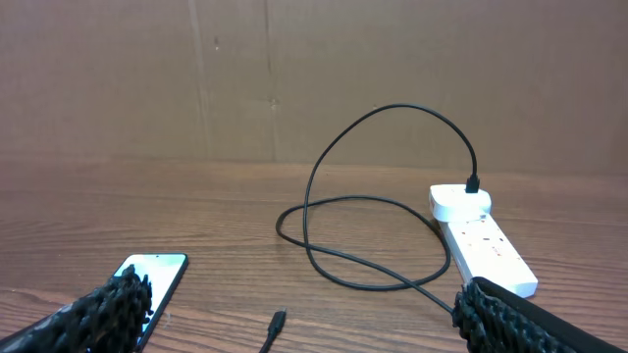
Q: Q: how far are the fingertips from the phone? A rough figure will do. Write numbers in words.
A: Three hundred twenty-four millimetres.
